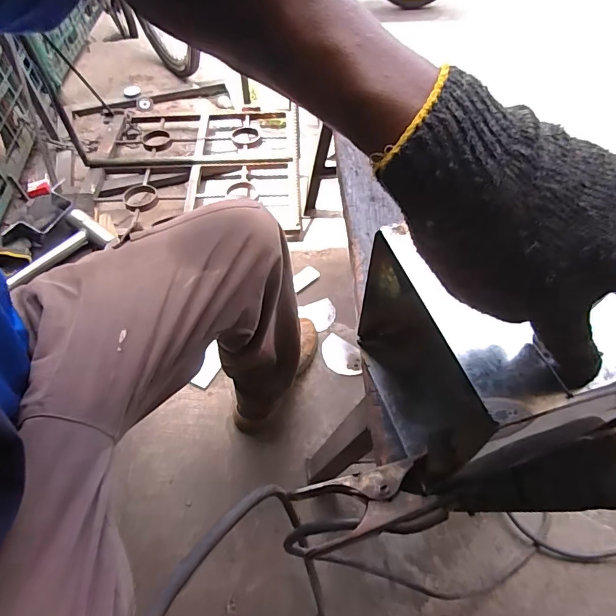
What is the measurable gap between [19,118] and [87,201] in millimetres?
800

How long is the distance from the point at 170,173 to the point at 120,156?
0.22 m

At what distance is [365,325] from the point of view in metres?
0.48

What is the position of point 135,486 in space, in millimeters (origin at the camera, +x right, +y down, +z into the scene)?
(-329, 339, 762)

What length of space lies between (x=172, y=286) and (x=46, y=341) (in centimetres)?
13.0

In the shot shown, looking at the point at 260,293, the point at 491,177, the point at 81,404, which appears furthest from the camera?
the point at 260,293

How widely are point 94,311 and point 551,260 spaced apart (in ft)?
1.30

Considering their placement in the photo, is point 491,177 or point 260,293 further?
point 260,293

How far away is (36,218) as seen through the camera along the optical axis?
29.12 inches

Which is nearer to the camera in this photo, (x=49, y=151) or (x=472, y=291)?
(x=472, y=291)

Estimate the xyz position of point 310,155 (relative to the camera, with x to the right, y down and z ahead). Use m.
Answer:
(0.006, -0.564, 1.517)

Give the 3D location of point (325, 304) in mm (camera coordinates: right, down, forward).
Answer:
(42, -8, 1018)

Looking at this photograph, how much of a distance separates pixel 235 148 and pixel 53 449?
4.138 ft

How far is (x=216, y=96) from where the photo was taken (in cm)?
163.1

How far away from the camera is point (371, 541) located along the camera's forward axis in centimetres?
72.5

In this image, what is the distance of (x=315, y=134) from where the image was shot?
1.53m

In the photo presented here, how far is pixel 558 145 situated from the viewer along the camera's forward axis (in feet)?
0.63

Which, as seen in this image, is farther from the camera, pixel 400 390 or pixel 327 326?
pixel 327 326

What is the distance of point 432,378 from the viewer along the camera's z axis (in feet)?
1.55

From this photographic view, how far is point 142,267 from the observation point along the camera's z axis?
434mm

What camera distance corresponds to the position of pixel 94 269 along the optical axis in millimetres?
444

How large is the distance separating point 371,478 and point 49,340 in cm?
33.4

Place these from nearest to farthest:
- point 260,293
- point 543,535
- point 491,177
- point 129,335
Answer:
1. point 491,177
2. point 129,335
3. point 260,293
4. point 543,535
